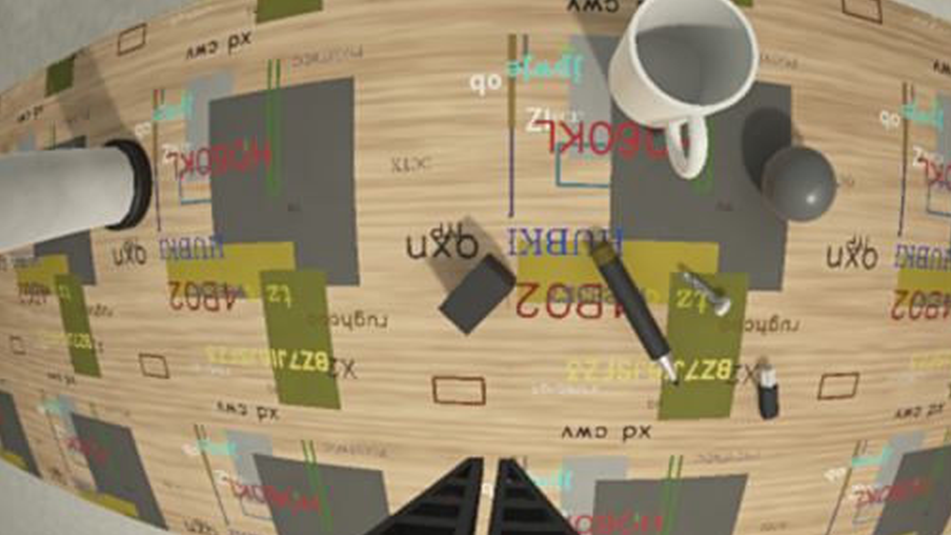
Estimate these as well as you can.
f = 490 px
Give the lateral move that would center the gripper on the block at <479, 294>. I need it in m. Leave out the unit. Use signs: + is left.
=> 0.029
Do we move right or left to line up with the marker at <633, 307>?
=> right
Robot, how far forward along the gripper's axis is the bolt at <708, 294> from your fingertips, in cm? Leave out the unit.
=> 24.3
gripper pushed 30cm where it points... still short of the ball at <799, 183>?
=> no
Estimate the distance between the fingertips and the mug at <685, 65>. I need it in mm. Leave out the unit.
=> 316
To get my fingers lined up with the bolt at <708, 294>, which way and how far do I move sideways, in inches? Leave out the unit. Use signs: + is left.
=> -5.5
